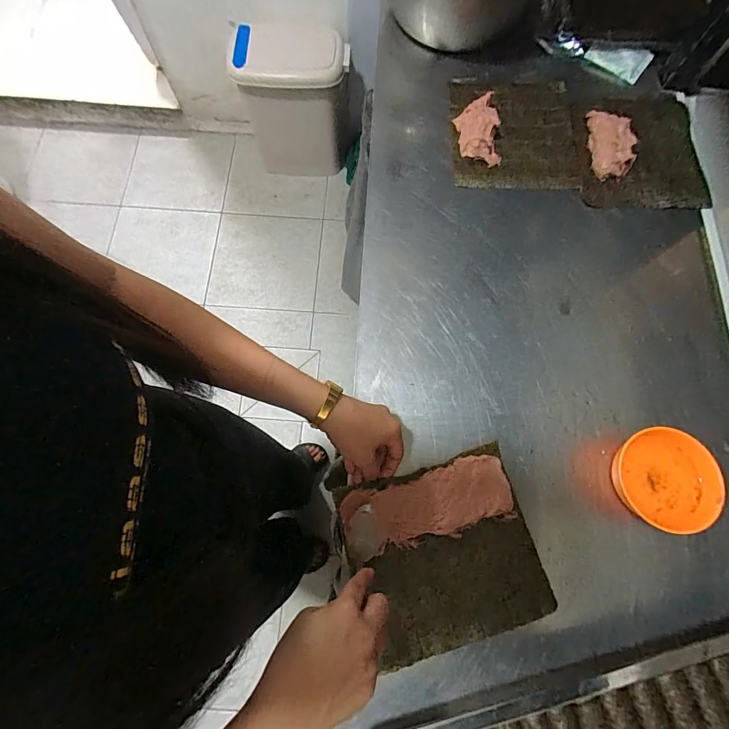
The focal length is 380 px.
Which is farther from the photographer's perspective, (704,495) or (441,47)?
(441,47)

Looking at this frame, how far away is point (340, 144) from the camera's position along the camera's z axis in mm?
1495

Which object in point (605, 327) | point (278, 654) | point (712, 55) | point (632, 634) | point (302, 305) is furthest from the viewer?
point (302, 305)

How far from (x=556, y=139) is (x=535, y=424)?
1.402ft

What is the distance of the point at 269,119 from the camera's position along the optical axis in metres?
1.453

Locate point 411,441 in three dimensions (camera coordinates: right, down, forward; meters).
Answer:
(0.055, 0.090, 0.450)

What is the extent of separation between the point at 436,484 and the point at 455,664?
0.575ft

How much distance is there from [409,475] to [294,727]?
233 millimetres

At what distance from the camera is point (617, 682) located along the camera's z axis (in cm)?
34.7

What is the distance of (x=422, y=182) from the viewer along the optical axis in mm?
557

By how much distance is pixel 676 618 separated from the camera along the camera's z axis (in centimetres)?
40.0

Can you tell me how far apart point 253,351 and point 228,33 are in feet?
4.712

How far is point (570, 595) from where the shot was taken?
41.2cm

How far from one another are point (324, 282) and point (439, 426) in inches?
40.91

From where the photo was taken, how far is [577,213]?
1.758 ft

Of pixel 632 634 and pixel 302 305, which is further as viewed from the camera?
pixel 302 305

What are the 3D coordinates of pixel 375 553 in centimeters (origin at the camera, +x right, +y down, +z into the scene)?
(1.1, 19.8, 40.2)

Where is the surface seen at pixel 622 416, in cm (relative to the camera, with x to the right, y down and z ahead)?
(31.0, 6.3, 45.9)

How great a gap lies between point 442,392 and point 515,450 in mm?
108

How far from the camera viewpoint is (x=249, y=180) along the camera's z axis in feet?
4.974

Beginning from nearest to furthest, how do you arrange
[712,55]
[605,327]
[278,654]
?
[278,654], [605,327], [712,55]

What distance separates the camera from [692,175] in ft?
1.780
